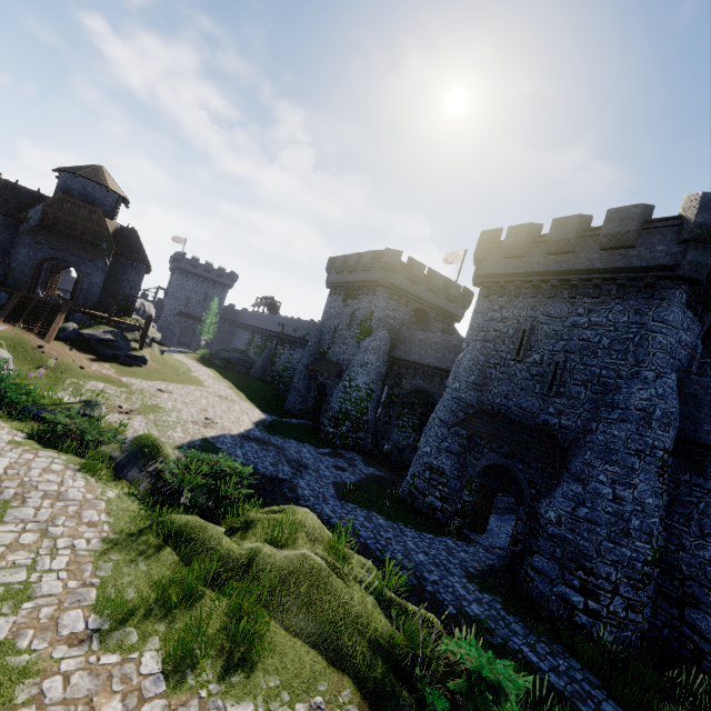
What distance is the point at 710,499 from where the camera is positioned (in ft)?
44.3

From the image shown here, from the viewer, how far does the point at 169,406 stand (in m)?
24.3

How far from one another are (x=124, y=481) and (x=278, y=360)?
43841mm

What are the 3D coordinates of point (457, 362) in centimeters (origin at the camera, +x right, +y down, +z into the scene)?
(617, 44, 2159)

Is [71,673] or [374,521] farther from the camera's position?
[374,521]

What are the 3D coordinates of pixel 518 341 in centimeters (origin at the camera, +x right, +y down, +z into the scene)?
(874, -75, 1909)

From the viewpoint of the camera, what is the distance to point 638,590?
1292 centimetres

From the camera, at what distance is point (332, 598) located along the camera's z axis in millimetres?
6508

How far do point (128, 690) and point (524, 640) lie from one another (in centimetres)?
1211

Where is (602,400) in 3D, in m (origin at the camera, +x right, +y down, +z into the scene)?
(10.62, 1.93, 15.27)

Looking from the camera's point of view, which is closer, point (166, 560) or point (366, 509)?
point (166, 560)

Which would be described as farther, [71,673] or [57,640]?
[57,640]

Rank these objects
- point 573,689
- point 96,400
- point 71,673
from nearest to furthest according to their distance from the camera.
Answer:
point 71,673, point 573,689, point 96,400

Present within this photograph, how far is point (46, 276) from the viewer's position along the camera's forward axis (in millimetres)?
38969

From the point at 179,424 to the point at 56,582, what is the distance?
16603 mm

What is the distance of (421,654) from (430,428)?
1567 cm

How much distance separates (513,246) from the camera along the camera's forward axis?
1983cm

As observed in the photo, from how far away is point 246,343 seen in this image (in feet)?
223

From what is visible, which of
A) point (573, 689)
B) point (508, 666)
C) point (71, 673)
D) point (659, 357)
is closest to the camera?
point (71, 673)

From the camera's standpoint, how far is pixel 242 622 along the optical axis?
5.37 metres

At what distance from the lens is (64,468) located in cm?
859

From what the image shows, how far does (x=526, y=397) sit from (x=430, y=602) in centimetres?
1068

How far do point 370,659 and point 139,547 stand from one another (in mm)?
4653
